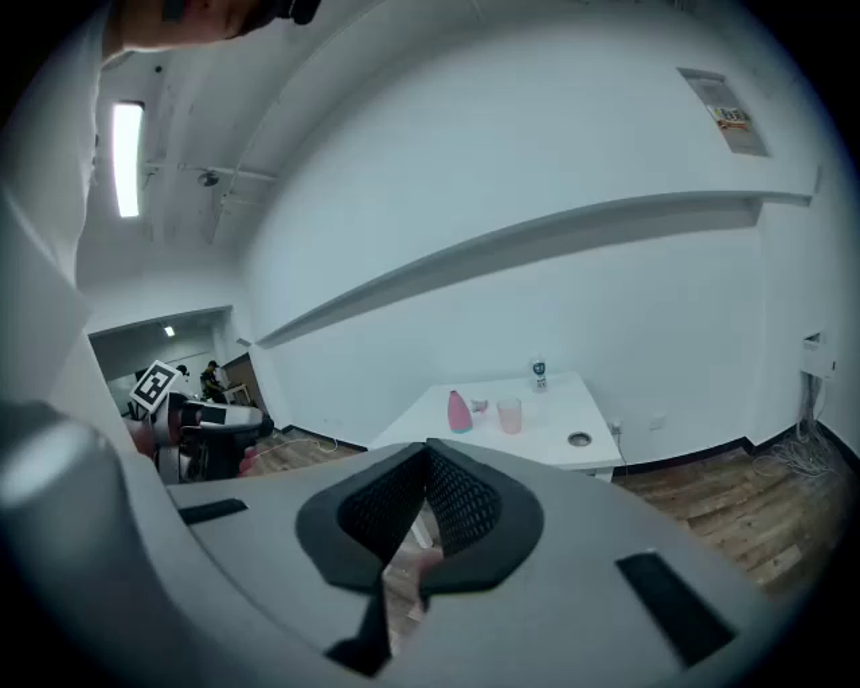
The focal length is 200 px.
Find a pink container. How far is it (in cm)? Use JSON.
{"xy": [460, 413], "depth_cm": 65.9}
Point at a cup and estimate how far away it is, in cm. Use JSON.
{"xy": [508, 415], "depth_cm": 56.5}
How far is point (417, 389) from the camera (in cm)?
136.0
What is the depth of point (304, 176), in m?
1.34
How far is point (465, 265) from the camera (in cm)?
103.0
